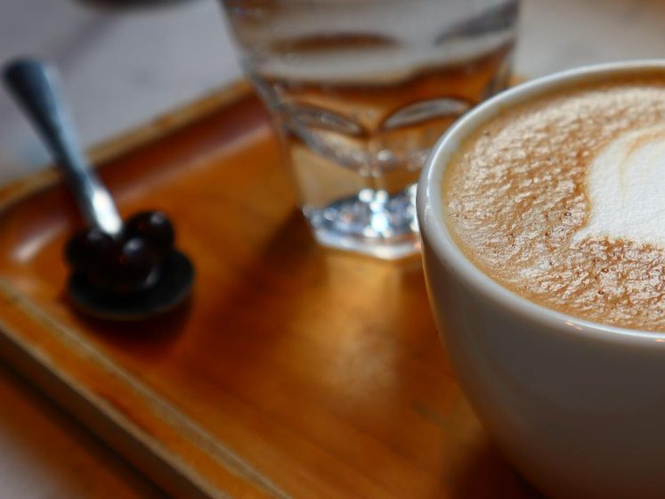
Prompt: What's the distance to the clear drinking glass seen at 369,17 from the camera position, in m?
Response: 0.38 m.

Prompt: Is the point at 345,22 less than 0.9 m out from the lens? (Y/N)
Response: Y.

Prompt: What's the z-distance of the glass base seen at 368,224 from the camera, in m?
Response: 0.41 m.

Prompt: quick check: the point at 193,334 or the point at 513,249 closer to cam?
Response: The point at 513,249.

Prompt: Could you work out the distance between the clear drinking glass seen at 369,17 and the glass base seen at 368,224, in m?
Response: 0.06 m.

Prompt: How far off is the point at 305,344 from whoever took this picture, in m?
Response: 0.37 m.

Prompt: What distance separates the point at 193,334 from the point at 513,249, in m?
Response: 0.10 m.

